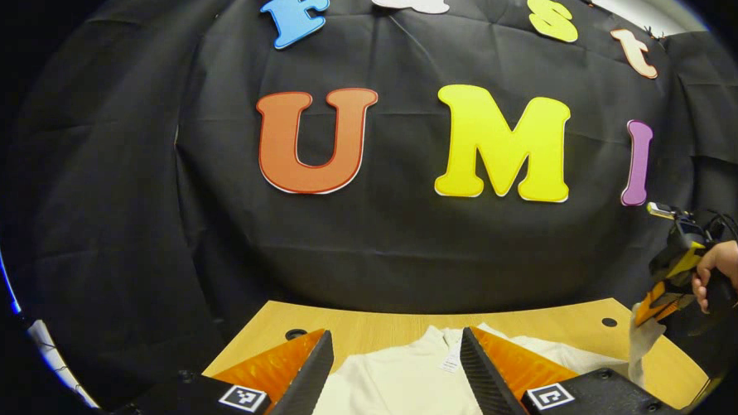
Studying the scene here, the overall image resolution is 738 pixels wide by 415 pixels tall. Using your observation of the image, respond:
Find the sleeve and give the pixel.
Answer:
[643,342]

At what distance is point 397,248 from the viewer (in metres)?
0.62

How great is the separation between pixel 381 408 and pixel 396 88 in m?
0.74

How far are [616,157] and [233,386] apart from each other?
882 millimetres

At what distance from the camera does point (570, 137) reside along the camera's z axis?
0.51 m

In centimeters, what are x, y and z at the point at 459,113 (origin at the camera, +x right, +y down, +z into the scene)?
(20.1, -25.2, 55.2)

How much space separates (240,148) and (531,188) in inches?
29.24

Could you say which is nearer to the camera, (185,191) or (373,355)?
(373,355)

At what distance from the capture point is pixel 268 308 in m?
0.65

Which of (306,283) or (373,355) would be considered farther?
(306,283)

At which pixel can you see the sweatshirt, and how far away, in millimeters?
[411, 408], 305 millimeters

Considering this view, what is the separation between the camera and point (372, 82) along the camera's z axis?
1.932 ft

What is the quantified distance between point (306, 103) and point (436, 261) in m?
0.55

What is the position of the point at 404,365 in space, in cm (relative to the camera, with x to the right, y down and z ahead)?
(6.0, 34.7, 42.5)

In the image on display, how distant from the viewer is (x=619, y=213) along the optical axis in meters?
0.50

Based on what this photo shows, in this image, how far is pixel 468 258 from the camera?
59.3cm

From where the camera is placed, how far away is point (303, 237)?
2.128 ft

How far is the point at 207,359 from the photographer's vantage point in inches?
25.61
